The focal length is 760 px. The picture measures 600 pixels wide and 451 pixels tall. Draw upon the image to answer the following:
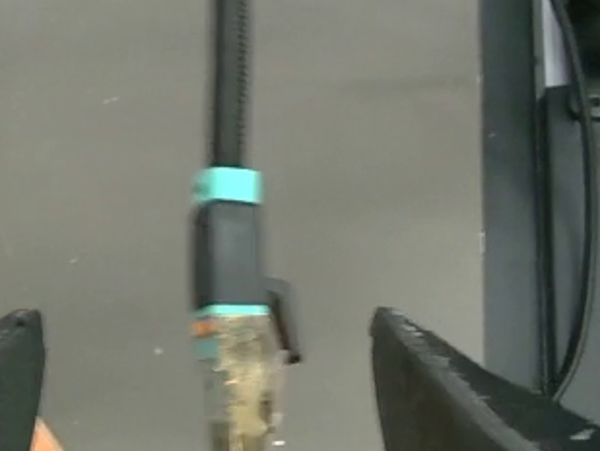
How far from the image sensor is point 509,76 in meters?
0.506

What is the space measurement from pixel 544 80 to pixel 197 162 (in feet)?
0.736

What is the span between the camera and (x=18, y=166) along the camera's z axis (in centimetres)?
48.5

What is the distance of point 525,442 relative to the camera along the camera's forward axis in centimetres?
8.6

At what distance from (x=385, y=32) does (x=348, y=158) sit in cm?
9.0

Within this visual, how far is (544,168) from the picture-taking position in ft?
1.608

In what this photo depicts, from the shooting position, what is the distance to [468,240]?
478mm

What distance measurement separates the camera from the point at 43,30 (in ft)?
1.664

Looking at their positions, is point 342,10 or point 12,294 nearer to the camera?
point 12,294

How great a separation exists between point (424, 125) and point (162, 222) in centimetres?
17.7

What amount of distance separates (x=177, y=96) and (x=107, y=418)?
0.693 ft

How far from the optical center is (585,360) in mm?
459

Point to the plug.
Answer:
(239, 389)

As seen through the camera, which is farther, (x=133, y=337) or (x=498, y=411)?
(x=133, y=337)

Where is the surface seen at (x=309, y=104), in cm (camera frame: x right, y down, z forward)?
(0.5, -7.8, 49.7)

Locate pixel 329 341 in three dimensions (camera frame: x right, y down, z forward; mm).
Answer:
(16, 69, 462)

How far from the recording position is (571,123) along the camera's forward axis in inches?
19.33
